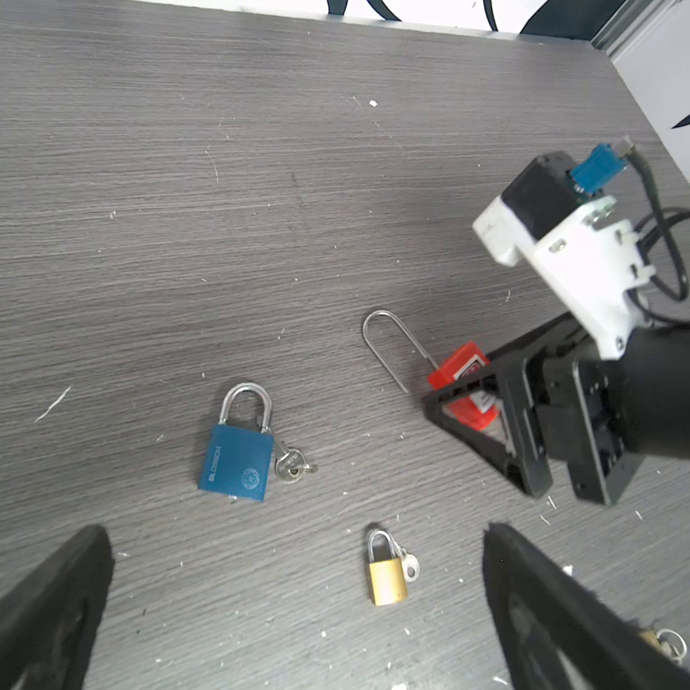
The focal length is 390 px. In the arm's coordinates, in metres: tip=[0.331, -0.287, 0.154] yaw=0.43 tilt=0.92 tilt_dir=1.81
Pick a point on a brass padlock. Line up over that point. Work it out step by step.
Brass padlock: pixel (387, 571)
Spot straight below the gripper: (228, 534)
Error right in the image: about 0.092 m
Error up in the image: about -0.018 m
Image right, in the arm's axes = (cos(yaw), sin(yaw)) = (cos(0.43), sin(0.43)) = (0.909, 0.417)
Image up, in the arm's axes = (-sin(yaw), cos(yaw)) = (-0.417, 0.909)
Move = error right * image right + error up * image up = 0.092 * (0.909, 0.417) + (-0.018) * (-0.417, 0.909) = (0.091, 0.022) m
New position = tip + move = (0.331, -0.287) + (0.091, 0.022) = (0.422, -0.265) m
Length of the move = sqrt(0.091^2 + 0.022^2) = 0.094 m
Already lined up (within 0.02 m)? 0.094 >= 0.02, so no
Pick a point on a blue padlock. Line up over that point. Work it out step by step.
Blue padlock: pixel (238, 456)
Spot straight below the gripper: (228, 534)
Error right in the image: about 0.002 m
Error up in the image: about 0.039 m
Image right, in the arm's axes = (cos(yaw), sin(yaw)) = (cos(0.43), sin(0.43)) = (0.909, 0.417)
Image up, in the arm's axes = (-sin(yaw), cos(yaw)) = (-0.417, 0.909)
Move = error right * image right + error up * image up = 0.002 * (0.909, 0.417) + 0.039 * (-0.417, 0.909) = (-0.014, 0.036) m
New position = tip + move = (0.331, -0.287) + (-0.014, 0.036) = (0.317, -0.251) m
Length of the move = sqrt((-0.014)^2 + 0.036^2) = 0.039 m
Already lined up (within 0.02 m)? 0.039 >= 0.02, so no
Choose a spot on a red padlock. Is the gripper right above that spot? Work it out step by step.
Red padlock: pixel (475, 410)
Spot straight below the gripper: (228, 534)
Error right in the image: about 0.150 m
Error up in the image: about 0.066 m
Image right, in the arm's axes = (cos(yaw), sin(yaw)) = (cos(0.43), sin(0.43)) = (0.909, 0.417)
Image up, in the arm's axes = (-sin(yaw), cos(yaw)) = (-0.417, 0.909)
Move = error right * image right + error up * image up = 0.150 * (0.909, 0.417) + 0.066 * (-0.417, 0.909) = (0.109, 0.123) m
New position = tip + move = (0.331, -0.287) + (0.109, 0.123) = (0.440, -0.164) m
Length of the move = sqrt(0.109^2 + 0.123^2) = 0.164 m
Lined up (within 0.02 m)? 0.164 >= 0.02, so no
